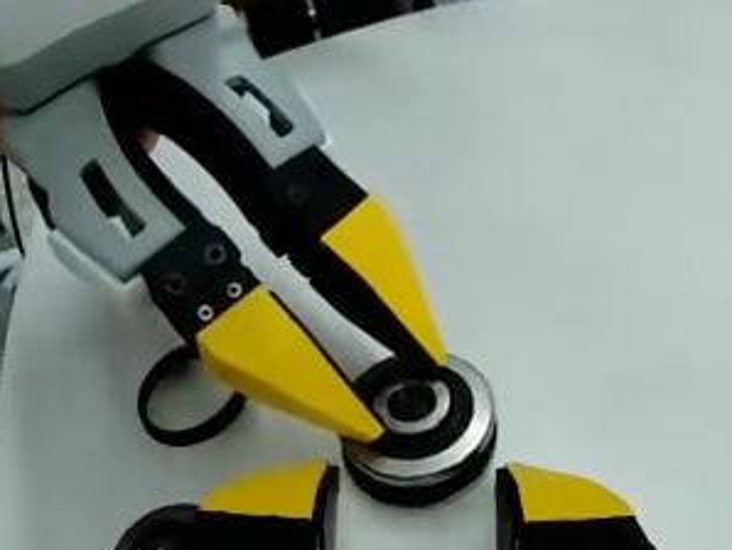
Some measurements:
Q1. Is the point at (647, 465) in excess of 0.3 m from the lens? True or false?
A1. false

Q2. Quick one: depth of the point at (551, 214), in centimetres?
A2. around 20.9 cm

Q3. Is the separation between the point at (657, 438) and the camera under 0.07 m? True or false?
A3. false

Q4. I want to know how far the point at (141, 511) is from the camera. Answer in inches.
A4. around 5.6 in

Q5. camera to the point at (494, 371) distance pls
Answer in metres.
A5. around 0.157 m

